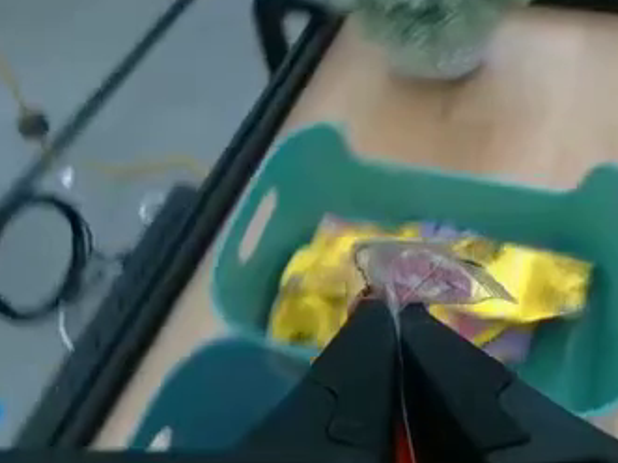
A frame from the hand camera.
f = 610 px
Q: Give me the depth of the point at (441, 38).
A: 40.9 cm
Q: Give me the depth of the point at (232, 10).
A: 212.4 cm
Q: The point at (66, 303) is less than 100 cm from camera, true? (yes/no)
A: no
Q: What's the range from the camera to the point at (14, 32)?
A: 230.7 cm
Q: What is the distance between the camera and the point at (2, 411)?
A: 134.1 cm
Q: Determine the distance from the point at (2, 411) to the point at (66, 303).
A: 26.8 cm
